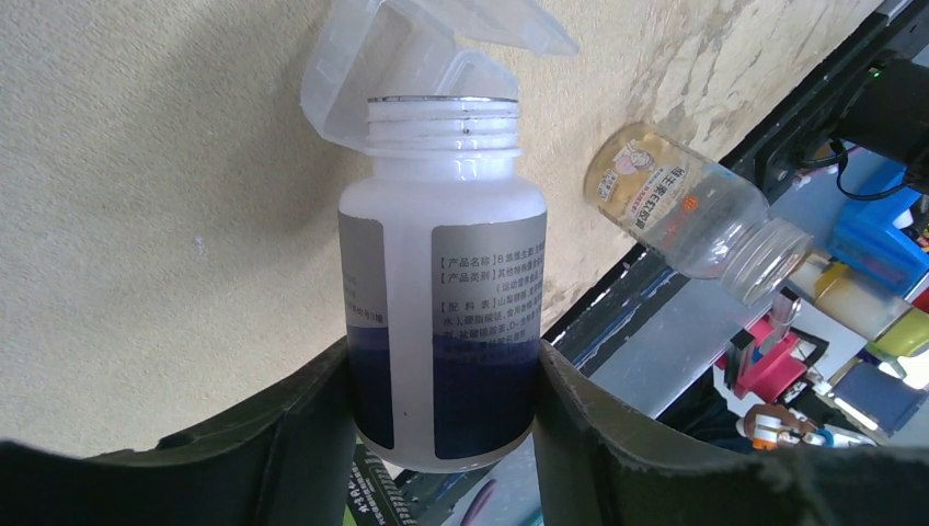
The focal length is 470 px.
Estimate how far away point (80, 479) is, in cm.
4.1
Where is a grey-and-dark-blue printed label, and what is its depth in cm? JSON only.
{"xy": [489, 256], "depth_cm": 9.8}
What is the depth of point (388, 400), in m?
0.109
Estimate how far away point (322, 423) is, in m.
0.099
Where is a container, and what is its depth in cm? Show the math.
Pixel: (691, 210)
Edge pixels: (605, 143), (781, 279)
Size in pixels = √((781 - 605)² + (279 - 143)²) = 222 px
True size ≈ 9.9 cm
Depth = focal length × true size / size in pixels = 470 × 9.9 / 222 = 21.0 cm
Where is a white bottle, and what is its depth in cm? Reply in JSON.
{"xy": [443, 216], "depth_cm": 9.5}
